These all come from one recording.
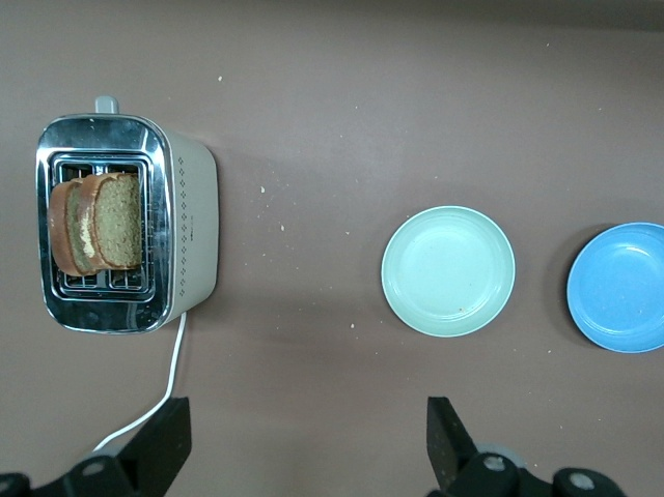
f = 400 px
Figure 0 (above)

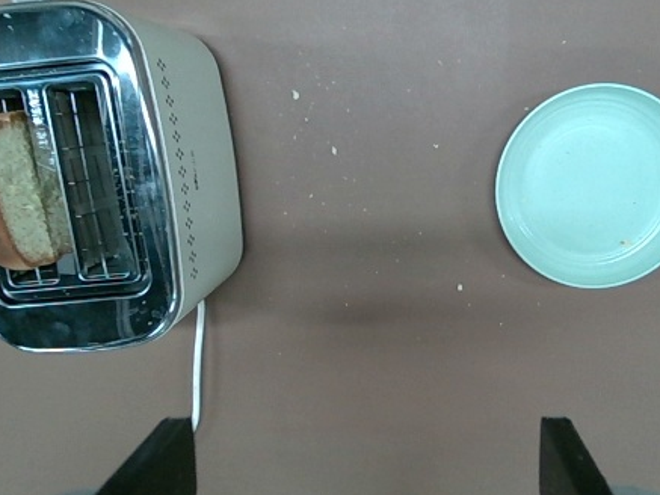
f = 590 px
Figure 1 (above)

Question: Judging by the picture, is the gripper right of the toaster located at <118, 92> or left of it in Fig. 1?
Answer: right

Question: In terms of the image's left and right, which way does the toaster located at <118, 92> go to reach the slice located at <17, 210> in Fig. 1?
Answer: left

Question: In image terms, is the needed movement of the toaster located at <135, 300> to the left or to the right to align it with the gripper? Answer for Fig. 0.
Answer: right

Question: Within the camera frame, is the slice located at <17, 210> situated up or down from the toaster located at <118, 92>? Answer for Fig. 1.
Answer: down

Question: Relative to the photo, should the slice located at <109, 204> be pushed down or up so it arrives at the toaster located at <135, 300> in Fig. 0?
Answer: down

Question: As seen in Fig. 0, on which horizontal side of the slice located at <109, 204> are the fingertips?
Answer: right

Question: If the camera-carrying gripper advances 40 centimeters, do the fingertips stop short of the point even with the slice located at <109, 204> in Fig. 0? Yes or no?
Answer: no

